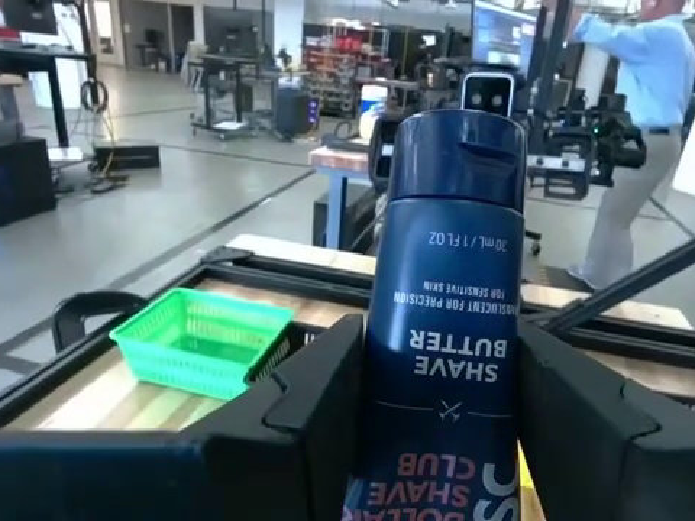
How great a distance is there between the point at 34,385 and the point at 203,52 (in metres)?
5.653

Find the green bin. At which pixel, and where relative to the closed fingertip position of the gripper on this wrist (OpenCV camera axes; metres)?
(199,340), offset (-0.195, 0.076, 0.468)

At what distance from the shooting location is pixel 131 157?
4632 millimetres

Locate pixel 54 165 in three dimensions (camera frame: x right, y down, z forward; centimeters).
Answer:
(-237.3, -77.2, 403.1)

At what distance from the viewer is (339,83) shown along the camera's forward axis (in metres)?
5.213

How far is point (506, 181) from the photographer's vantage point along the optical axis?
9.4 cm

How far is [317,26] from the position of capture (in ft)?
16.562

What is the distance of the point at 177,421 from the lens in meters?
0.457

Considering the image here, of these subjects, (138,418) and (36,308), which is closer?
(138,418)

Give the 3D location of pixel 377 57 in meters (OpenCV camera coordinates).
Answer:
(0.324, -2.148, 4.955)

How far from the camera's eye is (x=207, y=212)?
12.411 ft

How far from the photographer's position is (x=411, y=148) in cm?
9.8

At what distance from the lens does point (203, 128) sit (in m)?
5.844

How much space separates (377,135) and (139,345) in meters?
0.303

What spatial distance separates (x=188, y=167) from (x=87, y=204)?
135.5cm

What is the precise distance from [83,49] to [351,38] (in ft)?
8.176

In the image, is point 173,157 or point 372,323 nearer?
point 372,323

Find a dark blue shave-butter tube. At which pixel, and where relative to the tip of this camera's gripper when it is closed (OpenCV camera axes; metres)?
(445, 246), offset (-0.001, -0.023, -0.018)

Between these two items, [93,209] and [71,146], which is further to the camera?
[71,146]
